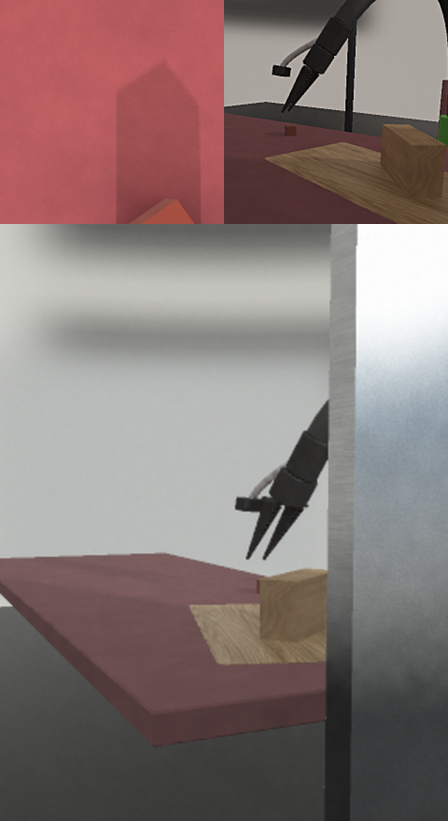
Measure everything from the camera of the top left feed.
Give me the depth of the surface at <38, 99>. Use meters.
0.146 m.
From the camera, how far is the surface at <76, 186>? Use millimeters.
138 mm.
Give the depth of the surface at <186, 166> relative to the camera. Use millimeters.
140 mm.
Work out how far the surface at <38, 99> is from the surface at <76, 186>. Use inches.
1.5 in.
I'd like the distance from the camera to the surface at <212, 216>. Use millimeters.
136 mm.
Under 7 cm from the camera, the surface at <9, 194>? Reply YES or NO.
NO.
